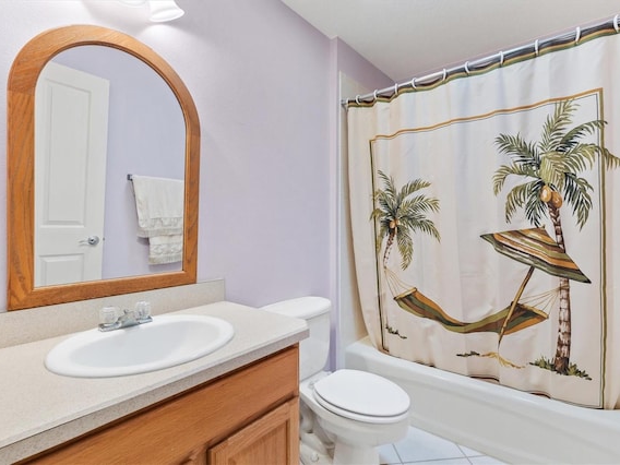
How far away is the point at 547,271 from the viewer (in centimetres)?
147

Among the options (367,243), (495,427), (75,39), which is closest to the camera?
(75,39)

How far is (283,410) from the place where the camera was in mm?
1000

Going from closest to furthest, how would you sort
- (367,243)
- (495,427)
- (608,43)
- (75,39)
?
(75,39) < (608,43) < (495,427) < (367,243)

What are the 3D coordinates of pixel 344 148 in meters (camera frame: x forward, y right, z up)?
(2.10, 0.23, 0.56)

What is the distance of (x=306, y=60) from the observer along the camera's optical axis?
1.85 metres

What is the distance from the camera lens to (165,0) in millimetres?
1138

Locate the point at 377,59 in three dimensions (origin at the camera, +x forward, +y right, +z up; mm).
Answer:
(2238, 479, 1227)

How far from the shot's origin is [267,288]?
1.63 meters

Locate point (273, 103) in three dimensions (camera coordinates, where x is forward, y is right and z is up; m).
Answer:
(1.66, -0.19, 0.67)

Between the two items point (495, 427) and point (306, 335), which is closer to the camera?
point (306, 335)

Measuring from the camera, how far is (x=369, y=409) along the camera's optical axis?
1265 mm

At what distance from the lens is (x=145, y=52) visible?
1185mm

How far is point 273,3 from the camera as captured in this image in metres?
1.66

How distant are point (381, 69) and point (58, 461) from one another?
8.63ft

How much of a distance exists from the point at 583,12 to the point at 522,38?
0.31 metres

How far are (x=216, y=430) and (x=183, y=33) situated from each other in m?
1.42

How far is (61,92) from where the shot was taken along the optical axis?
3.36ft

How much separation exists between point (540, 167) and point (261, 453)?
5.42ft

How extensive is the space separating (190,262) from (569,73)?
1.85 meters

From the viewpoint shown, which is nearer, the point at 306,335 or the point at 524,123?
the point at 306,335

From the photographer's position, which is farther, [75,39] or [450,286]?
[450,286]

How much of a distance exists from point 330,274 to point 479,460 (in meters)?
1.22
